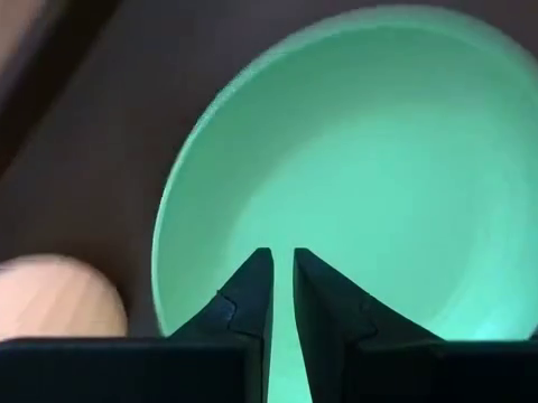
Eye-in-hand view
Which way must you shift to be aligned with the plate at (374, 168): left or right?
Right.
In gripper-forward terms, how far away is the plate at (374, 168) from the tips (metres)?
0.121m.
